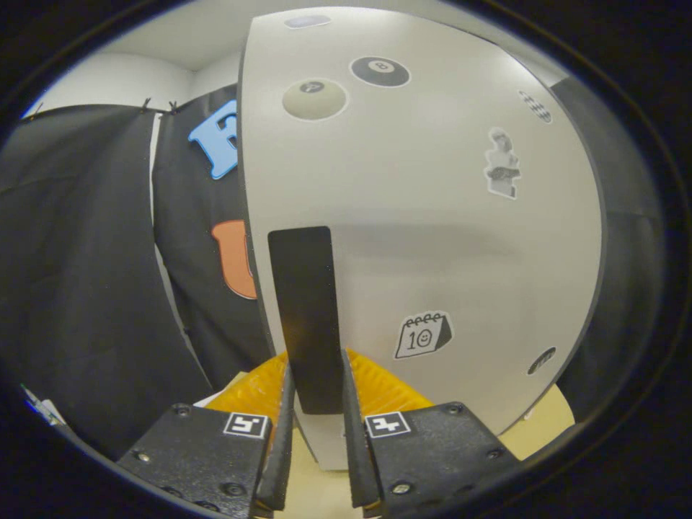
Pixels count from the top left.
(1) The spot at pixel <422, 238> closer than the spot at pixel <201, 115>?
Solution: yes
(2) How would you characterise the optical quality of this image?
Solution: The image exhibits strong wide-angle distortion, with dark vignetting around its edges and a slightly soft appearance.
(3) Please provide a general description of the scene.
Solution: A gripper with black and orange fingers is positioned at a dark vertical strip on a large, pale panel decorated with several stickers. Behind the panel, dark hangings cover much of the background, and large blue and orange letter-like shapes are visible on them. A pale yellowish surface can be seen below the panel.
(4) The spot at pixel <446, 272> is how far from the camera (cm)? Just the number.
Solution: 15.7
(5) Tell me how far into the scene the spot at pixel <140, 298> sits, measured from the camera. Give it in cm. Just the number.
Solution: 62.3
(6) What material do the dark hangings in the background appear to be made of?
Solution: Black fabric
